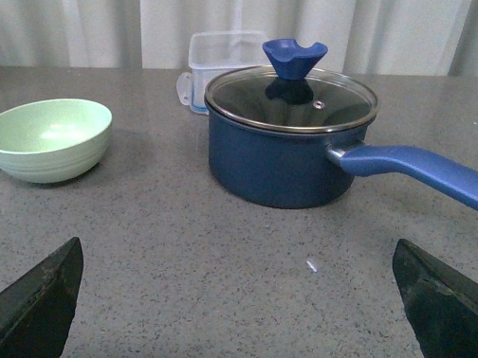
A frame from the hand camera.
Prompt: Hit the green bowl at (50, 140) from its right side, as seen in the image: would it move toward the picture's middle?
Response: no

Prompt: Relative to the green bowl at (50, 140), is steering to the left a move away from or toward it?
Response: toward

